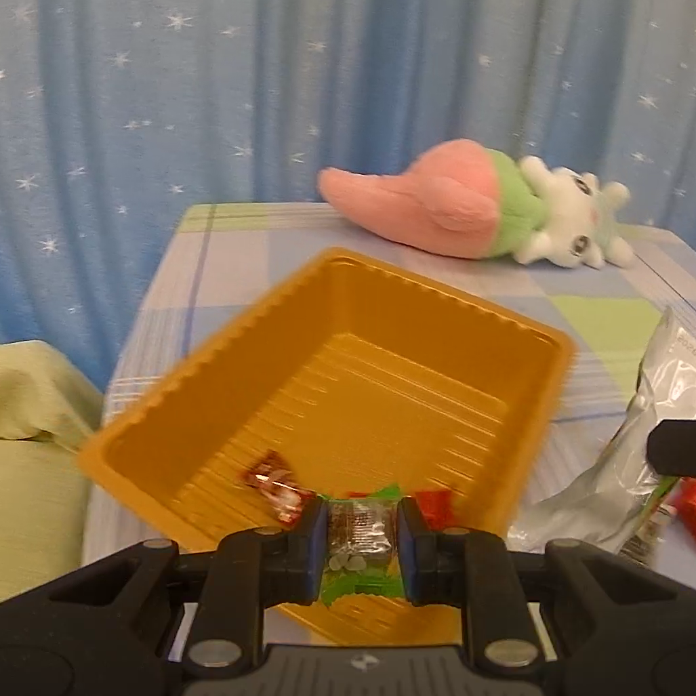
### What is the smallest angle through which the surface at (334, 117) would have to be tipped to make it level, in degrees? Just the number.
88

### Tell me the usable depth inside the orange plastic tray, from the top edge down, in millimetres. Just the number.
65

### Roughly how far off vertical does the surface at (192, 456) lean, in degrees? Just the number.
15

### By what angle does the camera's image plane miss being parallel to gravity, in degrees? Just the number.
39

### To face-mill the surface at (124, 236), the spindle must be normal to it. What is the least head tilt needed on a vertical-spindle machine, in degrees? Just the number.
88

